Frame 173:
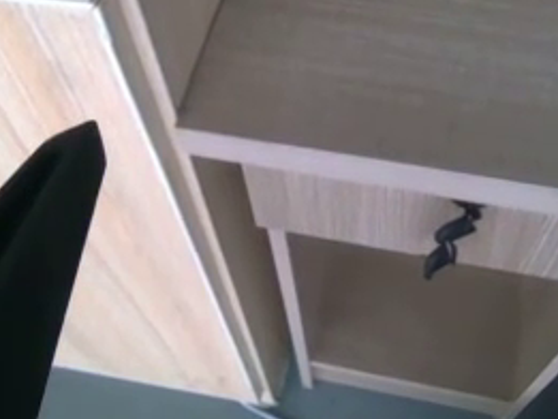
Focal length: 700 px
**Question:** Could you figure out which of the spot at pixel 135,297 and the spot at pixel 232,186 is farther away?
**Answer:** The spot at pixel 135,297

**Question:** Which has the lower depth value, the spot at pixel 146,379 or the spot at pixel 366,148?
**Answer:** The spot at pixel 366,148

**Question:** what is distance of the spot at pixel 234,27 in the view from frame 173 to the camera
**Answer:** ~415 millimeters

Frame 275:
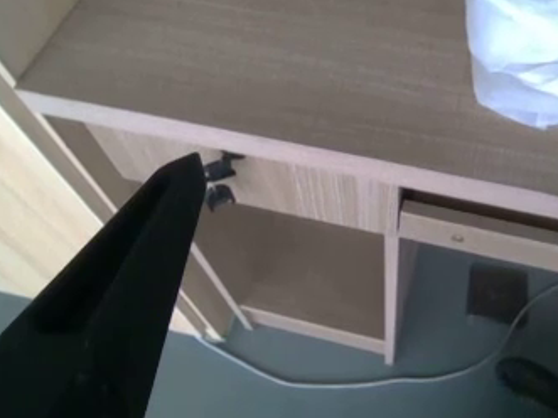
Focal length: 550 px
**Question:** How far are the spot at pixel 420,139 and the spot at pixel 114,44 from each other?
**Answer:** ~263 millimeters

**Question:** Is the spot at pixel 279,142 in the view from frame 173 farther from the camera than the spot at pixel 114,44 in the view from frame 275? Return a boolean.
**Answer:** False

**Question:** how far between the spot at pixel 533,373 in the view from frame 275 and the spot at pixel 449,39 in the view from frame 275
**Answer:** ~701 millimeters

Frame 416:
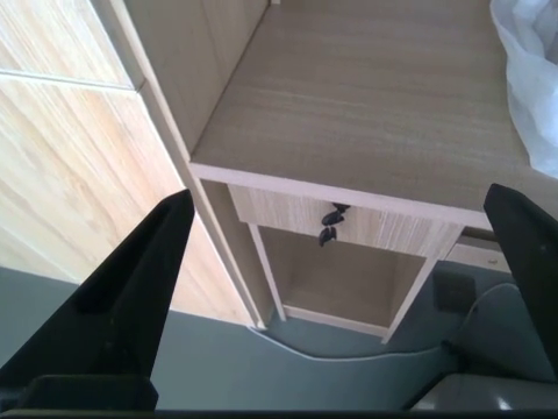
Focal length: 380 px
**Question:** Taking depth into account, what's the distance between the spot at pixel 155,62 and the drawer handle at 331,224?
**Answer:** ~235 millimeters

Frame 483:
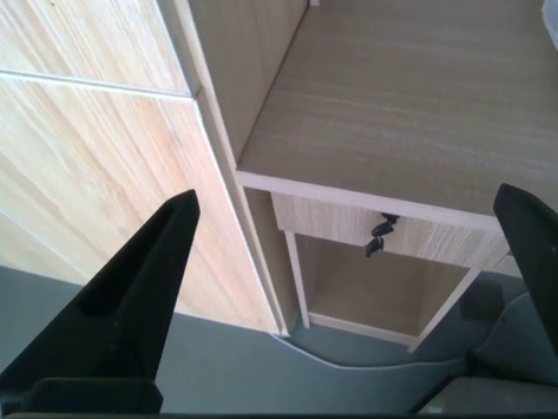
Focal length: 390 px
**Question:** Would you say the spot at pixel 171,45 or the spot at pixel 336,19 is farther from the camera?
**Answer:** The spot at pixel 336,19

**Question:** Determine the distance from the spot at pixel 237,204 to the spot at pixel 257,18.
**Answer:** ~196 millimeters

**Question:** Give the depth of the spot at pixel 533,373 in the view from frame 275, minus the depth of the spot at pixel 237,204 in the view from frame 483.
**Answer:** 451 millimeters

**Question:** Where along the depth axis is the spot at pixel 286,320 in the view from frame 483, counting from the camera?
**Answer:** ~860 millimeters

